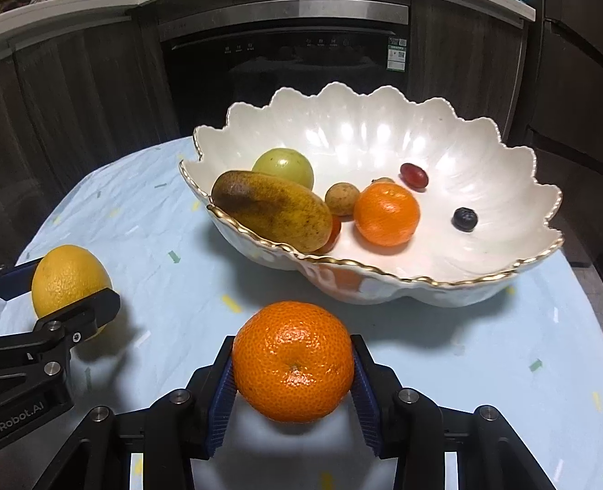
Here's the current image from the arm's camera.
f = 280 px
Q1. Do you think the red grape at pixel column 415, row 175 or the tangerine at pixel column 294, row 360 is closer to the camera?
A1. the tangerine

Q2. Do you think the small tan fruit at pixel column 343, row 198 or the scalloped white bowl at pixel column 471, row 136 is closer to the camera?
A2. the small tan fruit

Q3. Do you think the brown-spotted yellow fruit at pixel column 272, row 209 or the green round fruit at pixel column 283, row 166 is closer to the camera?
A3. the brown-spotted yellow fruit

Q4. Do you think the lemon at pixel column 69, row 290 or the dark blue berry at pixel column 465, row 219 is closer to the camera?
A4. the lemon

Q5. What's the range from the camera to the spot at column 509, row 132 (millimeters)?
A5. roughly 595 mm

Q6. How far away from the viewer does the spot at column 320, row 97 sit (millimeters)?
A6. roughly 286 mm

